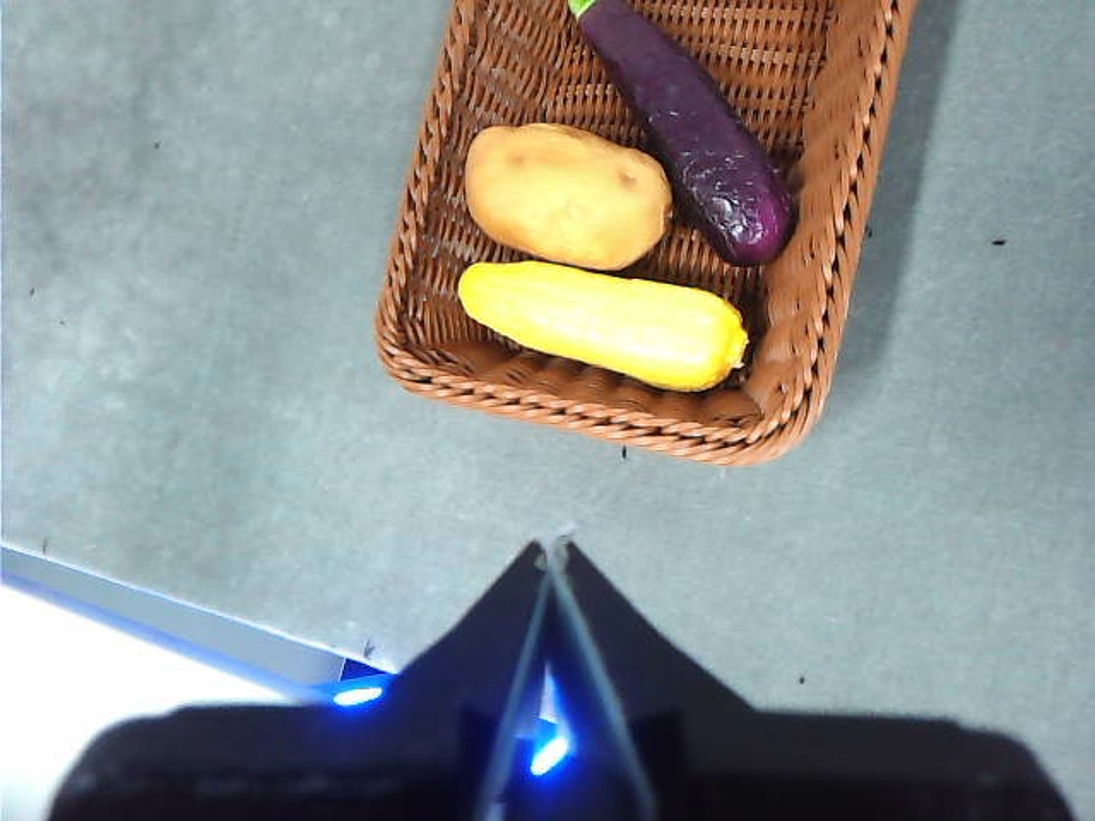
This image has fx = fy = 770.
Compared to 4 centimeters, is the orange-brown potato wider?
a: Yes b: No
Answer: a
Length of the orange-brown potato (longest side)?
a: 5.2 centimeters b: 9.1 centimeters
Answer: b
